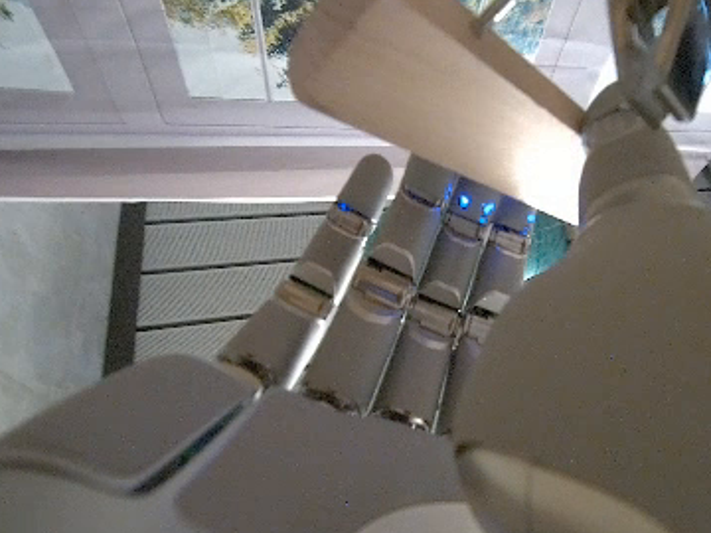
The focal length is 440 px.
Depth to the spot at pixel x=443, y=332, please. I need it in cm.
11.1 cm
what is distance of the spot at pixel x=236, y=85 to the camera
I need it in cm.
73.2 cm
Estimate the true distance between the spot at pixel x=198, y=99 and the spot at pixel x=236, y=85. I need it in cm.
6.1 cm
